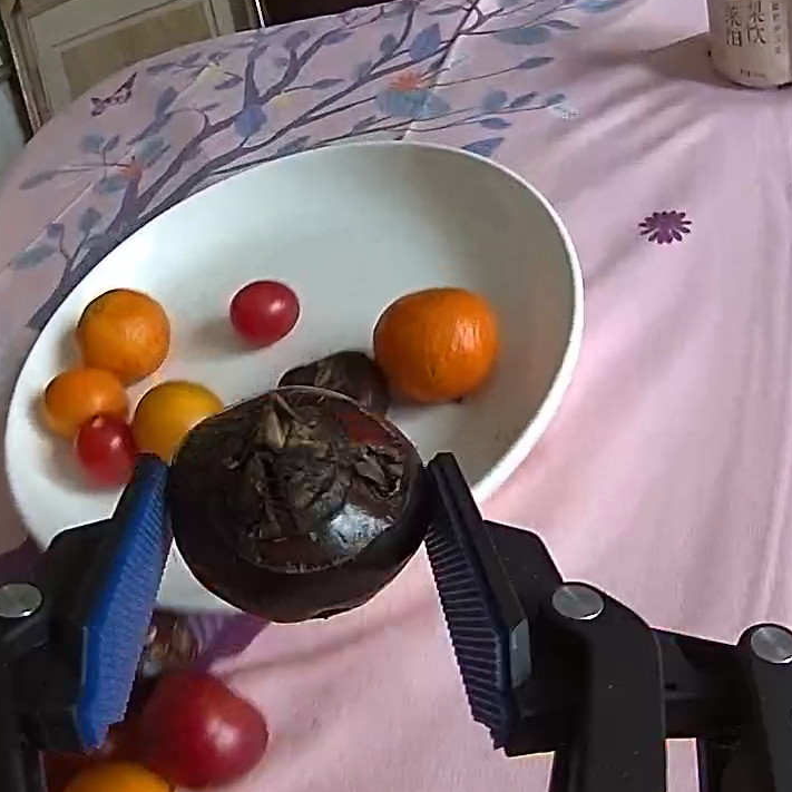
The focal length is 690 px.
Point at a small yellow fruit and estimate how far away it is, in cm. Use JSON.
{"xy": [168, 411], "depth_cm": 25.6}
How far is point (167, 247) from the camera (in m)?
0.376
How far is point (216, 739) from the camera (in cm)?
16.4
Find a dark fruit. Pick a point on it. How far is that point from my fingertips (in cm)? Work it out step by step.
Where the fingertips would meet: pixel (306, 487), depth ≈ 12.9 cm
Dark fruit: pixel (292, 496), depth ≈ 10.3 cm
Forward = object depth − fingertip depth = 10.3 − 12.9 = -2.6 cm
Right of the fingertips ≈ -0.2 cm
Down from the fingertips ≈ -0.6 cm
Distance = √(forward² + right² + down²) = √((-2.6)² + (-0.2)² + (-0.6)²) = 2.7 cm
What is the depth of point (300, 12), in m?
1.231
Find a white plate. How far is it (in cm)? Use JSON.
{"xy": [360, 225], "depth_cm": 35.2}
